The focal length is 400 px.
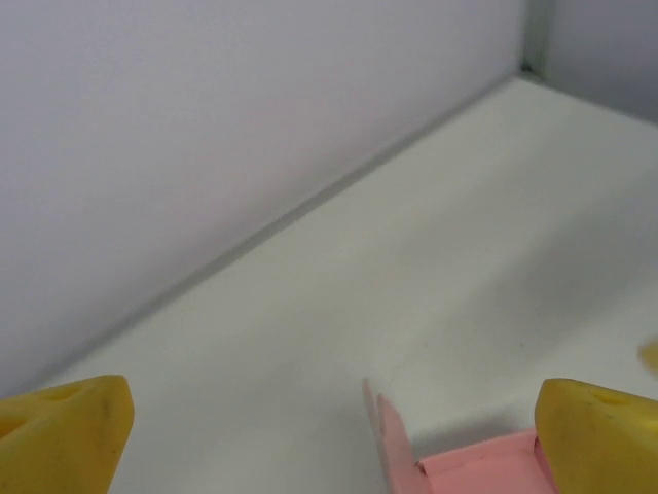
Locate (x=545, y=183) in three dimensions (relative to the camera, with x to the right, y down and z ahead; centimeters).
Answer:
(28.5, -8.2, 52.0)

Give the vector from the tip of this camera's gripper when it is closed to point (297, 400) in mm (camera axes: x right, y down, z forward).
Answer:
(-32, 129, 335)

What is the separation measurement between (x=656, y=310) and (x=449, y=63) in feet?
1.438

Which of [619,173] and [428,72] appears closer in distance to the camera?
[619,173]

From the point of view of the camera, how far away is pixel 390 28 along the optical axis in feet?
1.733

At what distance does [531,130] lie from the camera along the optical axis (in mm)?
588

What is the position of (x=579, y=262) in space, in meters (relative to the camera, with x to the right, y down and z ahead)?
(0.279, 0.017, 0.440)

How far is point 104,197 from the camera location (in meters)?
0.463

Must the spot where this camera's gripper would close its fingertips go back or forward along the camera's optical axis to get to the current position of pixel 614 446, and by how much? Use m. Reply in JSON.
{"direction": "back", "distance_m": 0.025}

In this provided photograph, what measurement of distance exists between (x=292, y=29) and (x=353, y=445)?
451mm

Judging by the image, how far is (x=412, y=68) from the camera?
588mm

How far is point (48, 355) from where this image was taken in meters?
0.535

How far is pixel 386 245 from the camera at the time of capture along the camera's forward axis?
526mm

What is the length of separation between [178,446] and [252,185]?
331 mm

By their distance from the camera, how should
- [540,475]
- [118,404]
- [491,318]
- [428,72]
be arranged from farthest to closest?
[428,72] > [491,318] > [540,475] > [118,404]

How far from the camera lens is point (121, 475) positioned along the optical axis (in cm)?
42.8

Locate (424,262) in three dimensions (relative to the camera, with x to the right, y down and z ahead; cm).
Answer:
(12.0, 1.9, 49.4)

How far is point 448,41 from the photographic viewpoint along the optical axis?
59.7 cm

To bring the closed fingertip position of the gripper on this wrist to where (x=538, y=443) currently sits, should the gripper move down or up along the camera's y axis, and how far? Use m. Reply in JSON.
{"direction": "down", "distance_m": 0.134}

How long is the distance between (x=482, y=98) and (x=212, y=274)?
517 mm

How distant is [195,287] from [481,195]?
0.414m

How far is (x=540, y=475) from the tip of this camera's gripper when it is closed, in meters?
0.336

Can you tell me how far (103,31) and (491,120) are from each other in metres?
0.528

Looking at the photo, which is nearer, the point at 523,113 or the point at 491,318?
the point at 491,318

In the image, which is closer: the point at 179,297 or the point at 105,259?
the point at 105,259

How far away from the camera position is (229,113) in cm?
48.5

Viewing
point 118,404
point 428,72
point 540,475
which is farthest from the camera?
point 428,72
